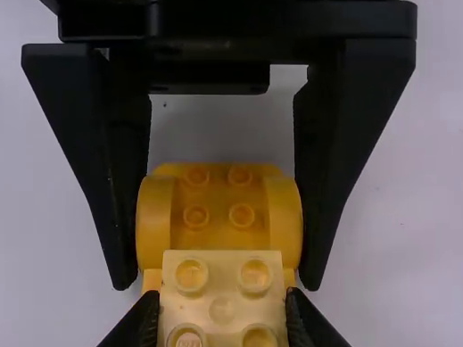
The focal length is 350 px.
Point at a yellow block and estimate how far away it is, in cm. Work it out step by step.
Location: (223, 337)
Edges: (159, 320), (285, 320)
Size in pixels = 285 - 159 = 126 px
Real size ~ 3.1 cm
Distance = focal length * real size / size in pixels = 350 * 3.1 / 126 = 8.6 cm
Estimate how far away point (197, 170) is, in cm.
12.4
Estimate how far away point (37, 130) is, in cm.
17.2
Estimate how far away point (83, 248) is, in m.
0.144
